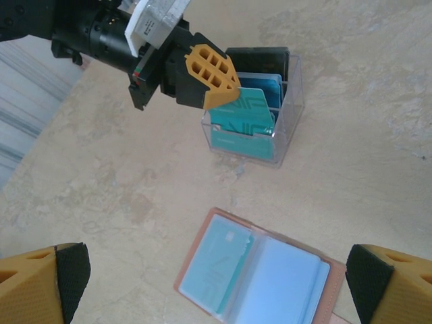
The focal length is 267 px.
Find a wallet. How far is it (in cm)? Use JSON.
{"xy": [290, 277], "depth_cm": 25.4}
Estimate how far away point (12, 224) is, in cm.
52.0
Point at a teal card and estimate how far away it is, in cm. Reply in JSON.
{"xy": [243, 111], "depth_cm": 31.2}
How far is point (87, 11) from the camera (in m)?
0.248
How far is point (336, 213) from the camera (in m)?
0.271
